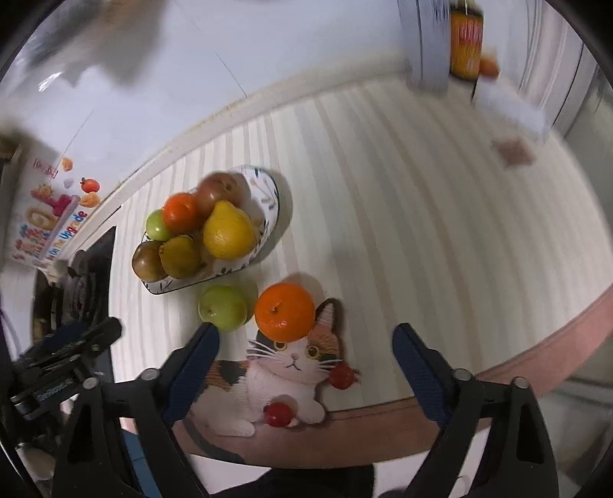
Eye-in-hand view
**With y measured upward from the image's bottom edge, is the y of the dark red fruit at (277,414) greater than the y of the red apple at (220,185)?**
no

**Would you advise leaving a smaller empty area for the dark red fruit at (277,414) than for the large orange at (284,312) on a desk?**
yes

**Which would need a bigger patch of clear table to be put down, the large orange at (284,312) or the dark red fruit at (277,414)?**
the large orange

